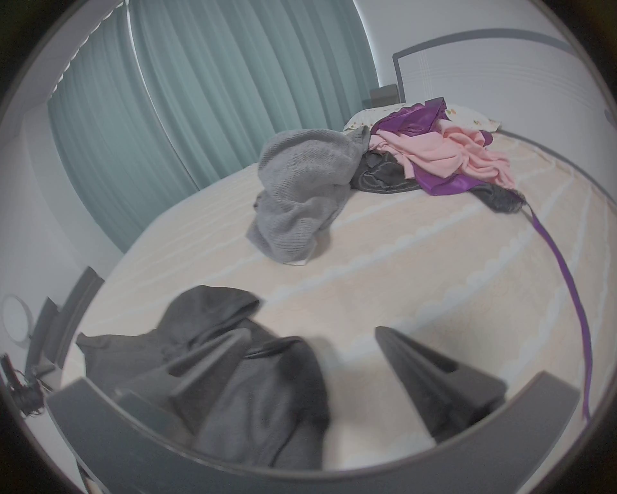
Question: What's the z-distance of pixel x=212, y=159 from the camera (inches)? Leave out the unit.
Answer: 44.8

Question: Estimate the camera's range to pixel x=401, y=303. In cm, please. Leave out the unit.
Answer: 12.1

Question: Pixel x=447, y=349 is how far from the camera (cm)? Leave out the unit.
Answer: 8.3

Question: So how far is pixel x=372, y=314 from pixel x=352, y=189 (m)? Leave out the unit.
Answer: 0.228

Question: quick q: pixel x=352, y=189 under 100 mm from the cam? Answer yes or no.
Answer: No

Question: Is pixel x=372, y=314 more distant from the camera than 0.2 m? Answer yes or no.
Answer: No

